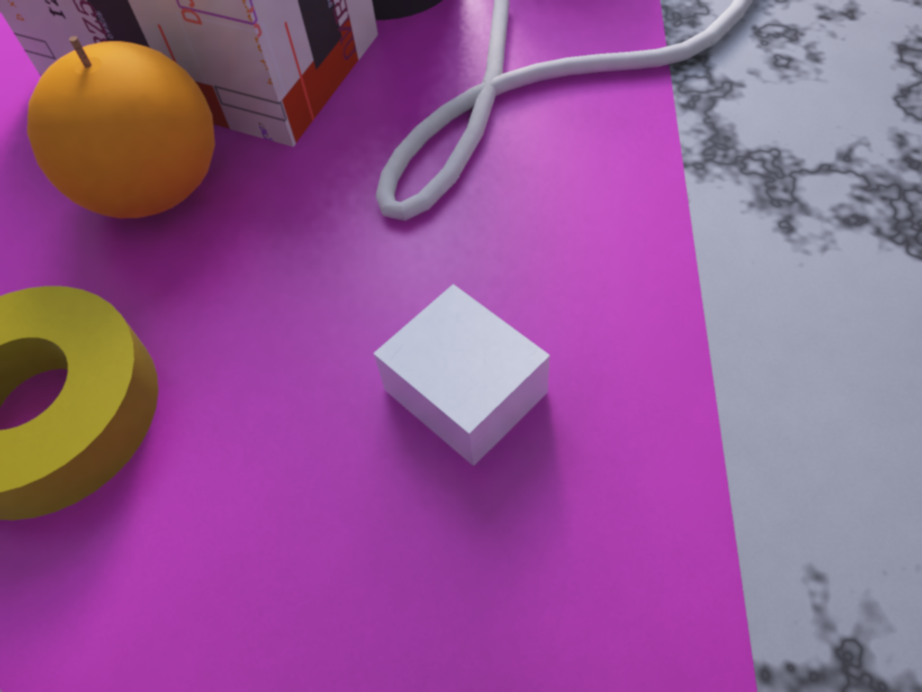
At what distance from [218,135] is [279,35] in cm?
5.6

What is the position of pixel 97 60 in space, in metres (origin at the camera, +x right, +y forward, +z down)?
(-0.118, 0.258, -0.092)

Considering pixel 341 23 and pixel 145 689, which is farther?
pixel 341 23

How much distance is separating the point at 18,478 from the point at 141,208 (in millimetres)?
100

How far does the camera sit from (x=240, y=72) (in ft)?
0.942

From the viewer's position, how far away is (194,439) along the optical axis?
0.244 metres

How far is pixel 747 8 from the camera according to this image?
0.333 metres

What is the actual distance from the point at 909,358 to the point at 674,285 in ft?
0.239

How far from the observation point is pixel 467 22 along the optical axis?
1.133 ft

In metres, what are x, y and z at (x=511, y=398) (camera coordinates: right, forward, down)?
(0.014, 0.224, 0.015)

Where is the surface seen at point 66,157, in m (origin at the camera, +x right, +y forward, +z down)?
(-0.127, 0.256, -0.060)

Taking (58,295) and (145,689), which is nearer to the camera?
(145,689)

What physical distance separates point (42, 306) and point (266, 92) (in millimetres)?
108

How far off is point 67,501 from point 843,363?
0.769ft

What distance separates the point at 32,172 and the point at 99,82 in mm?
81

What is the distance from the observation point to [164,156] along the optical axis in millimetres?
263

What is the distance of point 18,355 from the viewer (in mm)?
251

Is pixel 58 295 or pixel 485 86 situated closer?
pixel 58 295

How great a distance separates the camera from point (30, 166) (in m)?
0.316

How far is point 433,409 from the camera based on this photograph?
225 millimetres

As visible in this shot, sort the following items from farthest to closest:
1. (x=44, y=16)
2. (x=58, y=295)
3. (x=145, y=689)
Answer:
(x=44, y=16), (x=58, y=295), (x=145, y=689)

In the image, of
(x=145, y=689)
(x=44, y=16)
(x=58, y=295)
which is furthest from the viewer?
(x=44, y=16)

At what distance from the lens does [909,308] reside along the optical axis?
0.825 ft
